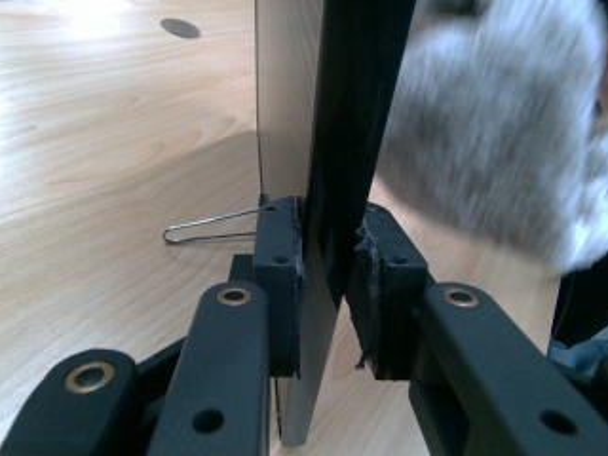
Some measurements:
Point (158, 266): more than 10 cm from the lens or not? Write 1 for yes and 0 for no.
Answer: 1
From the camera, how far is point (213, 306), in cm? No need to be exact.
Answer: Around 7 cm.
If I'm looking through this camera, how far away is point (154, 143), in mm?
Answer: Around 339 mm.
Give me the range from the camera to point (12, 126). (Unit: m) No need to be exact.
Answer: Around 0.29 m.
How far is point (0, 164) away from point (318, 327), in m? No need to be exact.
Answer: Around 0.27 m.
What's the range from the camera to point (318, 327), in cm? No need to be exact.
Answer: Around 11 cm.
